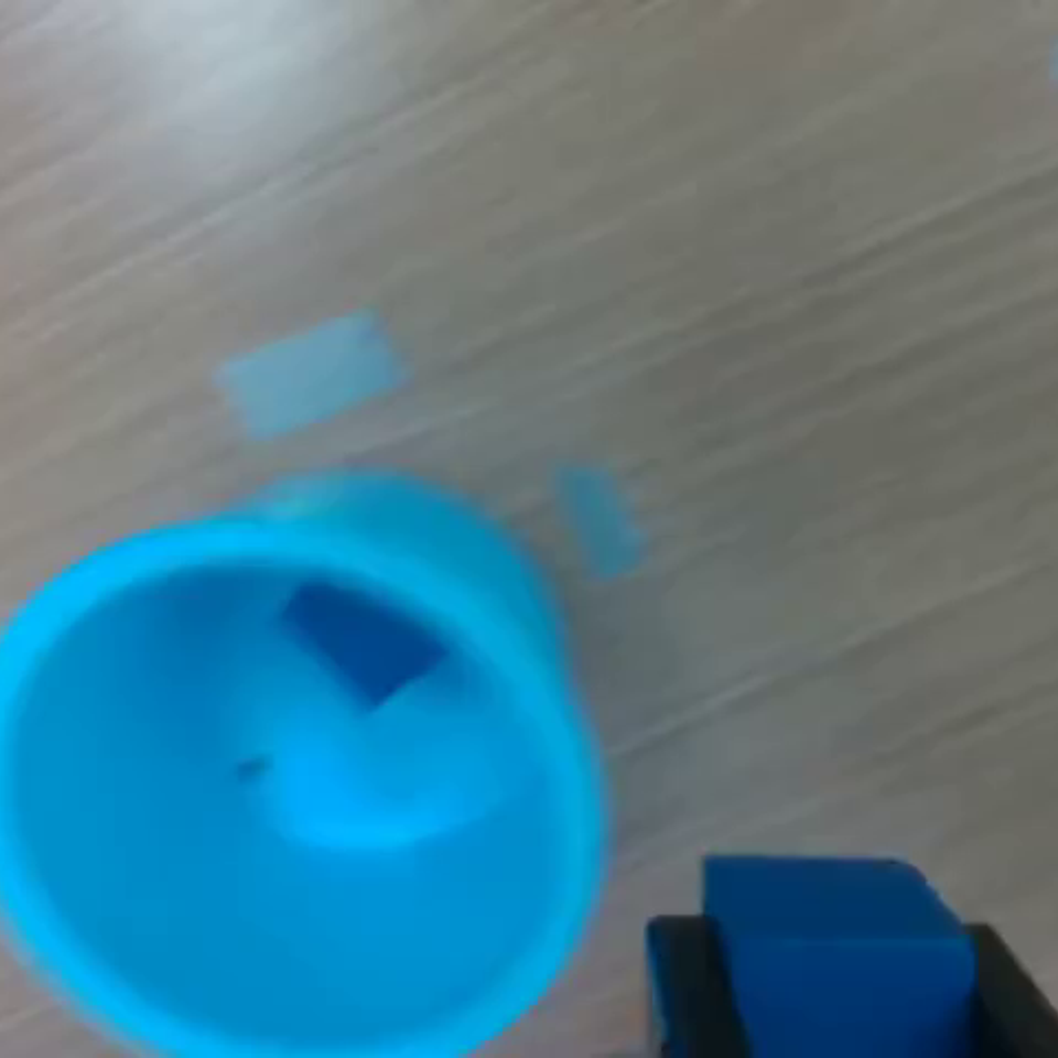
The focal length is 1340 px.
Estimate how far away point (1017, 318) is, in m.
0.252
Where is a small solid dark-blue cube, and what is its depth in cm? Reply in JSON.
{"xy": [825, 946], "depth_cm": 14.3}
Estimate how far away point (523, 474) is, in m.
0.267
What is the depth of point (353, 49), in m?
0.245
